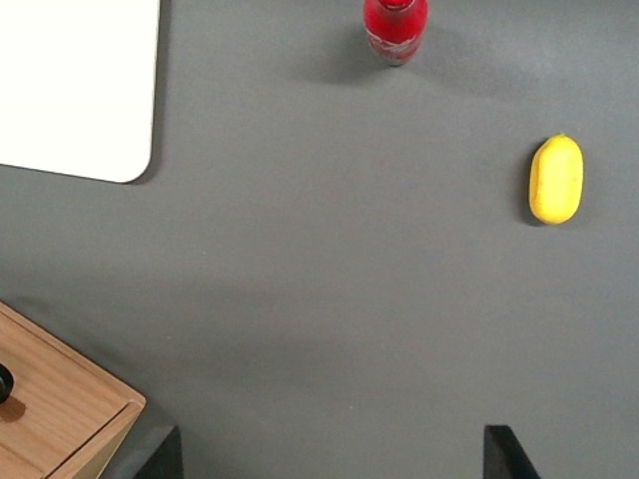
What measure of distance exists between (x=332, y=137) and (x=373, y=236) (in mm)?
112

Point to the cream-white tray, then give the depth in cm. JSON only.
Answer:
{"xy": [33, 55], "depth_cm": 56.3}

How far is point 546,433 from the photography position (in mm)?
563

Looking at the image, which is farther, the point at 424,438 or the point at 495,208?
the point at 424,438

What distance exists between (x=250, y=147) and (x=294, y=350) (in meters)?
0.231

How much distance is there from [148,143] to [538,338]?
472 millimetres

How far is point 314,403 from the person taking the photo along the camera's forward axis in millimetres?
592

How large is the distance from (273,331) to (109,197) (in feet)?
0.764

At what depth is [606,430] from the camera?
55.3 cm

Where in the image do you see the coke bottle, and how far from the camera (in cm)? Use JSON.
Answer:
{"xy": [394, 13], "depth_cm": 36.8}

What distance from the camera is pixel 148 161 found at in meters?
0.567

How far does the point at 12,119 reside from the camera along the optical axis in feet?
1.898

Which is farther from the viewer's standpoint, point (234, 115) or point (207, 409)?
point (207, 409)

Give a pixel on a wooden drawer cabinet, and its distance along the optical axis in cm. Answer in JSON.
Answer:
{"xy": [7, 433], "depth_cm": 46.8}

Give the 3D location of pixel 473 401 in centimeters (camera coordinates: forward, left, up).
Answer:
(56.7, -17.6, -18.5)

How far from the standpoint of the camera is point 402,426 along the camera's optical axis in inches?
22.98

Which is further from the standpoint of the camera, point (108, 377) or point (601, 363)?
point (108, 377)

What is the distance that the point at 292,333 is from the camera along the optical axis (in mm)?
581

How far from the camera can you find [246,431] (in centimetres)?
60.9

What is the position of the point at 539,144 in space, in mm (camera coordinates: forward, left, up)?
(512, -225, 98)
